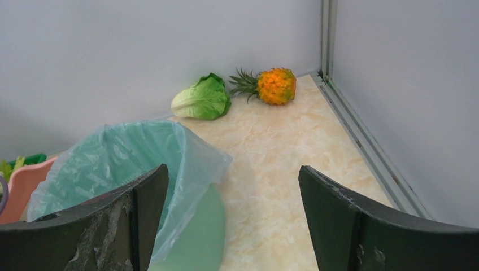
The lettuce seen at x=201, y=103 width?
A: 107 mm
B: 50 mm
A
Report the longest visible dimension of the lettuce seen at x=201, y=103.
A: 99 mm
B: 282 mm
C: 167 mm
D: 58 mm
C
Depth reading at the pineapple?
A: 296 mm
B: 1421 mm
C: 649 mm
D: 3113 mm
C
